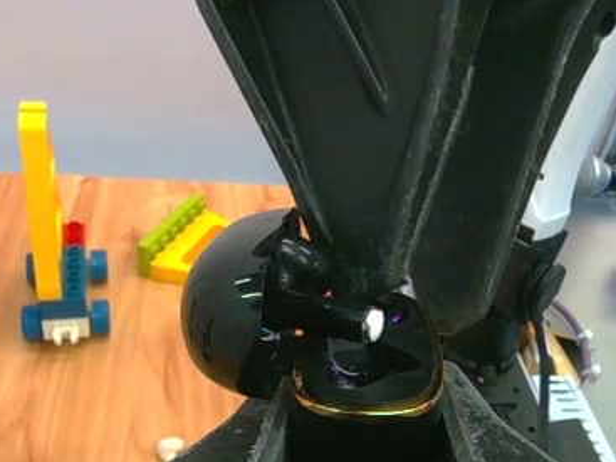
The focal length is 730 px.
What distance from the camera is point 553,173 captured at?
475mm

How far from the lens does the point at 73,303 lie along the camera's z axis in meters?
0.55

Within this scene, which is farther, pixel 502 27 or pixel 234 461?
pixel 502 27

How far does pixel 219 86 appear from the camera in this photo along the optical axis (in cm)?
77.7

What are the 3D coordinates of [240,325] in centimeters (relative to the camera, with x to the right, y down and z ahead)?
(-1.1, 1.6, 12.4)

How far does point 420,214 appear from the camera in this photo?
5.17 inches

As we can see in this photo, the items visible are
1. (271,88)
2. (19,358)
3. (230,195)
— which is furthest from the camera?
(230,195)

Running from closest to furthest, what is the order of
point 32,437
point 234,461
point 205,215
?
point 234,461, point 32,437, point 205,215

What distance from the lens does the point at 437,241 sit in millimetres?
157

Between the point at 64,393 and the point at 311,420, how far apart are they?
1.501ft

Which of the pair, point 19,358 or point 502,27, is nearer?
point 502,27

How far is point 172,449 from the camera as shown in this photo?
488mm

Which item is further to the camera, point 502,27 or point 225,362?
point 502,27

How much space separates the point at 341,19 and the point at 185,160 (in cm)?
69.7

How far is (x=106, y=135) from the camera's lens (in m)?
0.80

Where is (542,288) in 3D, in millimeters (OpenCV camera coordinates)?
(166, 40, 498)

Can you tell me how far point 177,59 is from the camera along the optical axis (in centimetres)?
75.8

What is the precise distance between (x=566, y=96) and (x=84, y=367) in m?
0.46

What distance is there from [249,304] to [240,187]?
0.65 meters

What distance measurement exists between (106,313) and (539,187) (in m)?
0.33

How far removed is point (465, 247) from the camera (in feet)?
0.51

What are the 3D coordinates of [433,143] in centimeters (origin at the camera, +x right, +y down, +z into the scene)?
(2.3, -1.6, 13.2)
